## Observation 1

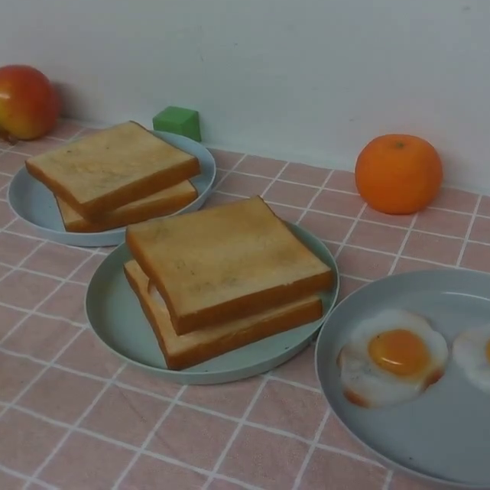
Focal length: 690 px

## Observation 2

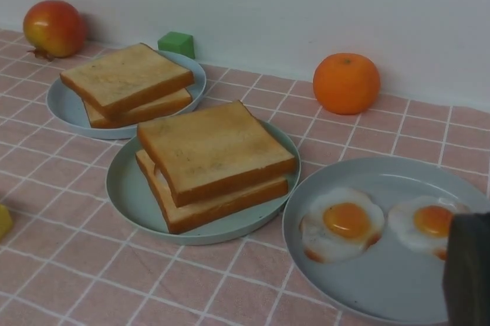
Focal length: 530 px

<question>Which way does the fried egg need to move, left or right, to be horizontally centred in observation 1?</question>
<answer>left</answer>
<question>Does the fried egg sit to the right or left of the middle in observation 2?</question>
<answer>right</answer>
